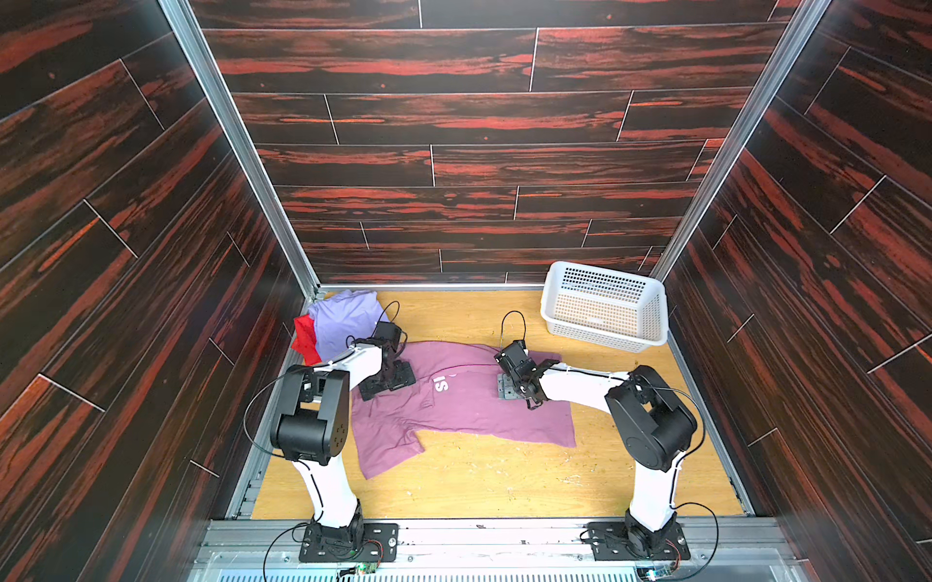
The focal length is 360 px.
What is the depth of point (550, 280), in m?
1.12
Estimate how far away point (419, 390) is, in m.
0.97
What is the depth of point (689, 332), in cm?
106.2
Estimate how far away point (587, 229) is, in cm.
107.3
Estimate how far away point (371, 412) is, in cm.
93.4
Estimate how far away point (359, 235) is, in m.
1.09
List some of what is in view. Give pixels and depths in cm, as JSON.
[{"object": "white perforated plastic basket", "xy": [613, 309], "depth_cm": 115.9}, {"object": "aluminium front rail", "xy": [441, 550], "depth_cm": 75.1}]
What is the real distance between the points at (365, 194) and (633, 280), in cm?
84.6
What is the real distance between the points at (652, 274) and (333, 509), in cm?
116.0
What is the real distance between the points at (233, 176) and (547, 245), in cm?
86.7
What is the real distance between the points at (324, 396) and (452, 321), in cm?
67.1
